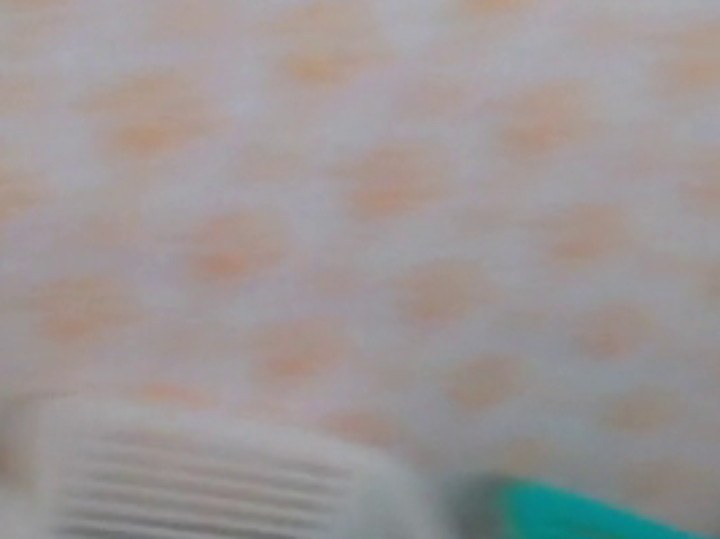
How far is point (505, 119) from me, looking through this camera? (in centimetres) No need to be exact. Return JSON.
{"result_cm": 60}
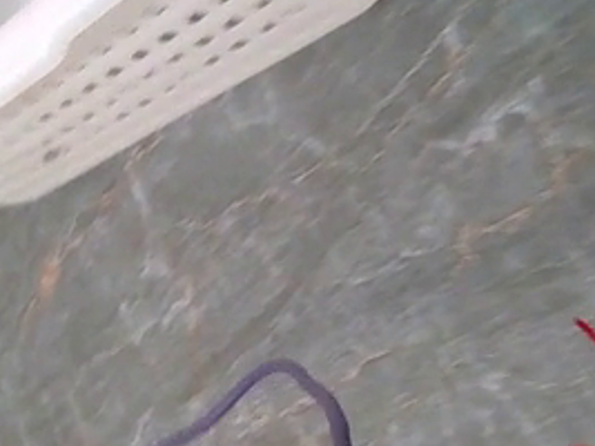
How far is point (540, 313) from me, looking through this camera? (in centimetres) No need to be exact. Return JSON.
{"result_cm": 21}
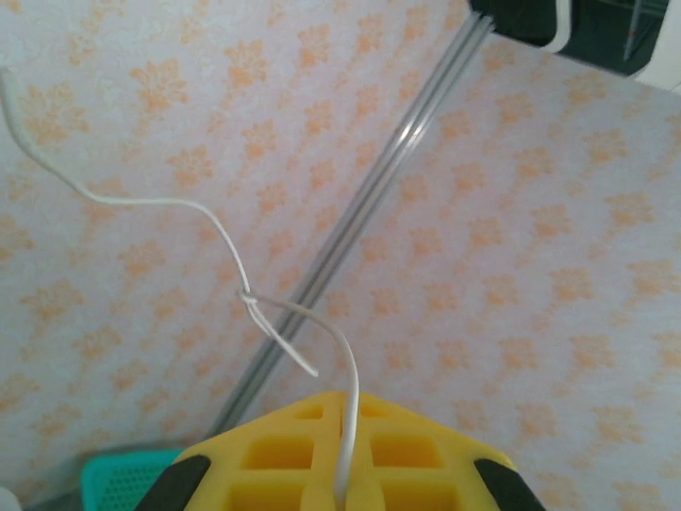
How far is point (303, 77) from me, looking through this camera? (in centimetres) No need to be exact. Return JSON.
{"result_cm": 50}
